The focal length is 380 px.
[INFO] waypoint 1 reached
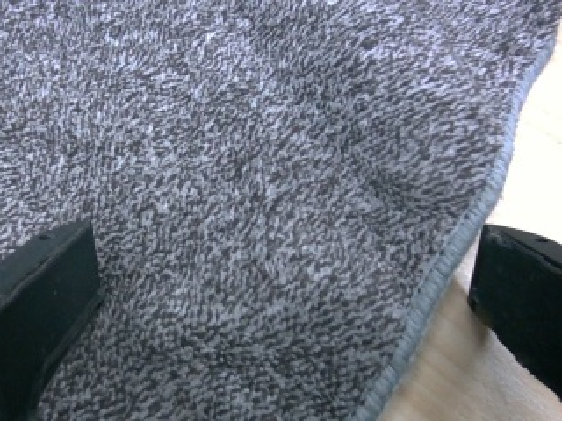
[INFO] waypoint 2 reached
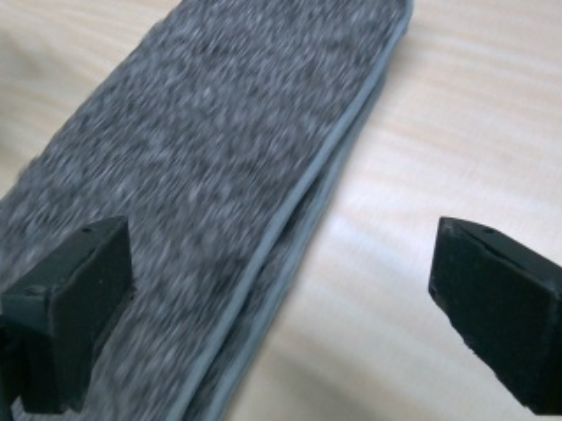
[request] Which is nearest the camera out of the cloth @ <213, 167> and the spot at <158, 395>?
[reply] the spot at <158, 395>
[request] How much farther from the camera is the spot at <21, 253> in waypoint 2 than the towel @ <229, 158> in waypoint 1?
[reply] 5.5 cm
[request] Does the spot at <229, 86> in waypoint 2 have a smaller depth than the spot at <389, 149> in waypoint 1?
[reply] no
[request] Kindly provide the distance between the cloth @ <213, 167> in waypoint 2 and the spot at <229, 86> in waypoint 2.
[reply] 4.9 cm
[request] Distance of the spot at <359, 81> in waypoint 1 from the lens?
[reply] 10.0 cm
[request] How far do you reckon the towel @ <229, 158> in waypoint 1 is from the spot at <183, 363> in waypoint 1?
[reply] 5.1 cm
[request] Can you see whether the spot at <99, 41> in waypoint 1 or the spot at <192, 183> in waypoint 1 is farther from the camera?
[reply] the spot at <99, 41> in waypoint 1
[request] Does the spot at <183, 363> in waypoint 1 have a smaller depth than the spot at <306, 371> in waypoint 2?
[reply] yes
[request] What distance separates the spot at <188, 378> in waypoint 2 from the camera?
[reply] 12.8 cm
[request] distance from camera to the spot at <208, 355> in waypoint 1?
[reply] 8.1 cm
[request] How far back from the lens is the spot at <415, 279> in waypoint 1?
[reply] 8.7 cm
